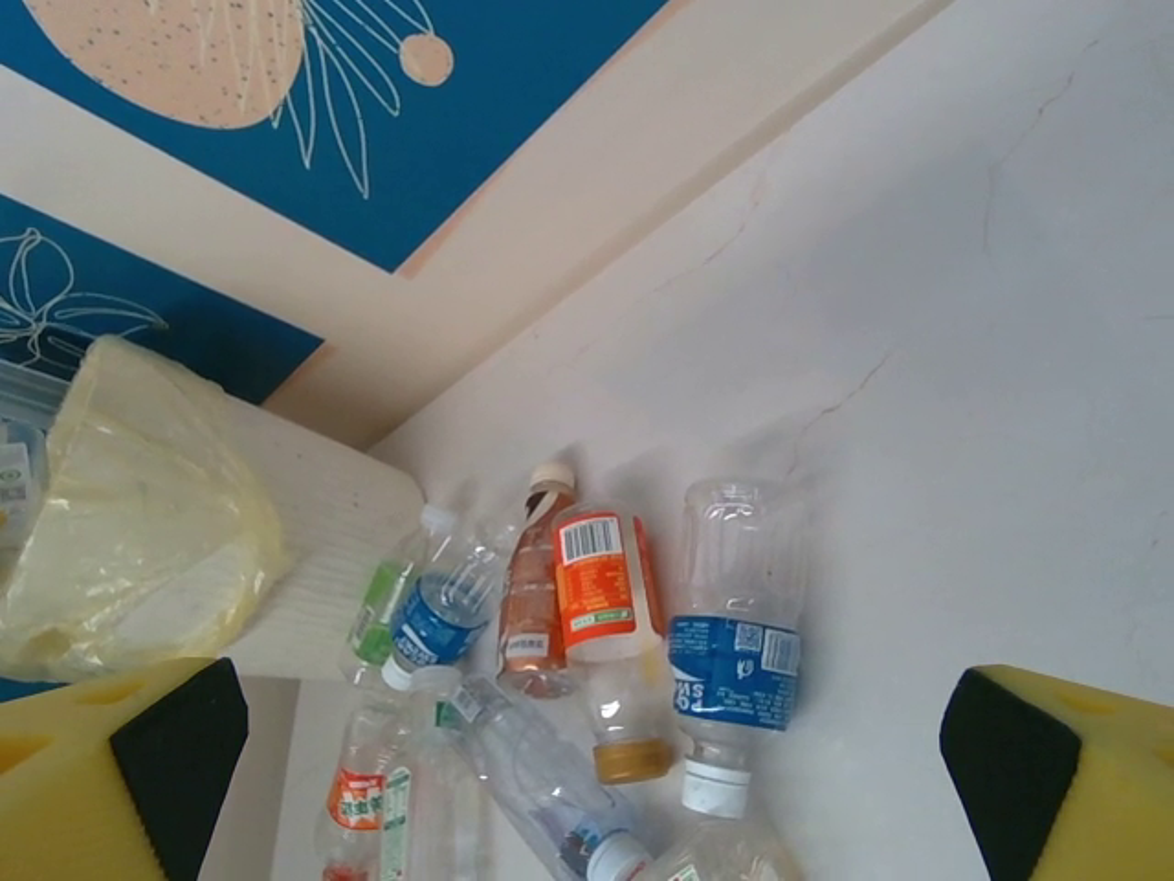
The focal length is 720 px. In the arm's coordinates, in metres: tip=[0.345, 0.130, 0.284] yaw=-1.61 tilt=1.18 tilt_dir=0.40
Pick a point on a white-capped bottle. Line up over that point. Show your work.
White-capped bottle: pixel (740, 591)
Spot straight below the gripper: (1137, 803)
Offset right in the image ≈ -0.123 m
Offset up in the image ≈ 0.093 m
Image right, in the arm's axes = (cos(yaw), sin(yaw)) = (cos(-1.61), sin(-1.61)) = (-0.039, -0.999)
Image up, in the arm's axes = (-sin(yaw), cos(yaw)) = (0.999, -0.039)
Move = offset right × image right + offset up × image up = -0.123 × (-0.039, -0.999) + 0.093 × (0.999, -0.039) = (0.098, 0.119) m
Goal = tip + move = (0.345, 0.130) + (0.098, 0.119) = (0.443, 0.249) m
Length of the move = √(0.098² + 0.119²) = 0.154 m
Lined up already (within 0.02 m)? 0.154 ≥ 0.02, so no
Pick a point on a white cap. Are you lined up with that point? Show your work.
White cap: pixel (716, 790)
Spot straight below the gripper: (1137, 803)
Offset right in the image ≈ -0.153 m
Offset up in the image ≈ 0.009 m
Image right, in the arm's axes = (cos(yaw), sin(yaw)) = (cos(-1.61), sin(-1.61)) = (-0.039, -0.999)
Image up, in the arm's axes = (-sin(yaw), cos(yaw)) = (0.999, -0.039)
Move = offset right × image right + offset up × image up = -0.153 × (-0.039, -0.999) + 0.009 × (0.999, -0.039) = (0.015, 0.152) m
Goal = tip + move = (0.345, 0.130) + (0.015, 0.152) = (0.360, 0.282) m
Length of the move = √(0.015² + 0.152²) = 0.153 m
Lined up (within 0.02 m)? 0.153 ≥ 0.02, so no
